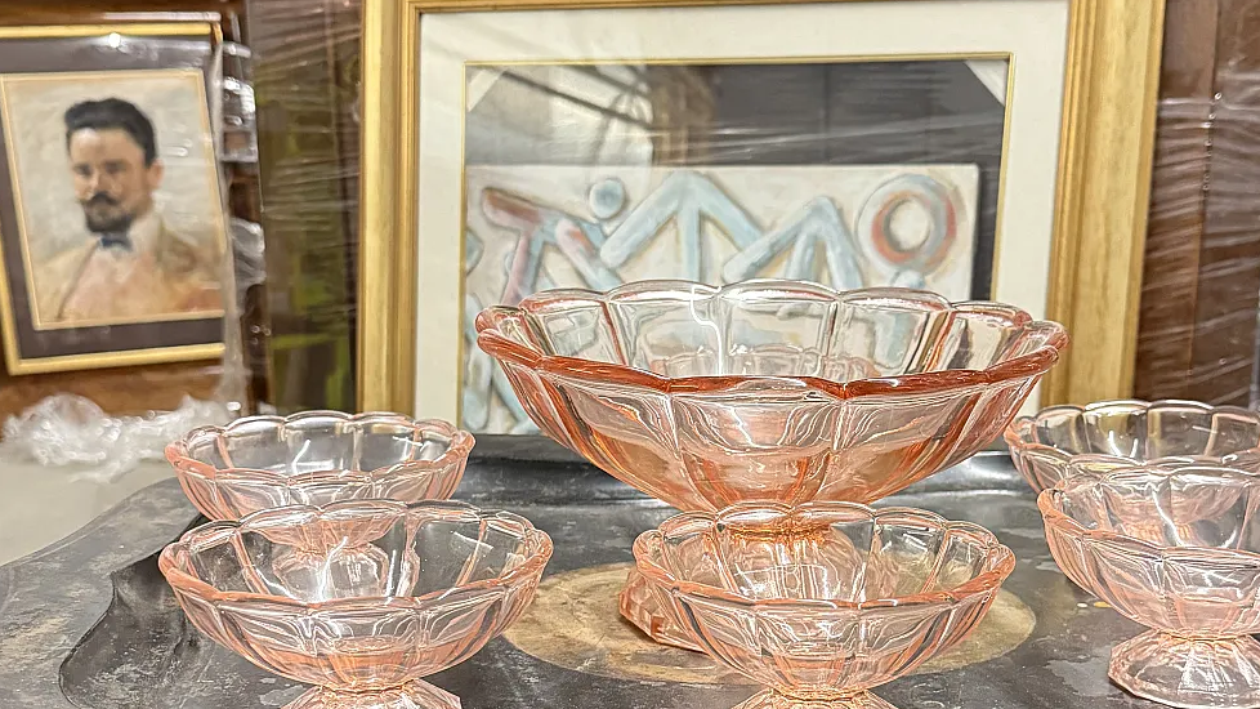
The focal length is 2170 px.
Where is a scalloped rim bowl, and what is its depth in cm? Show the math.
Location: (769, 308)
Edges: (474, 326), (1064, 344)
Size in pixels = √((1064 - 474)² + (344 - 326)²) = 590 px
Real size ≈ 24.3 cm
Depth = focal length · real size / size in pixels = 2170 · 24.3 / 590 = 89.4 cm
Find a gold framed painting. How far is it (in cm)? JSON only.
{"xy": [773, 177], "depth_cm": 122.0}
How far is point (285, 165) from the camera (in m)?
1.406
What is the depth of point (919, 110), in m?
1.175
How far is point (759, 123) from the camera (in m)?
1.218
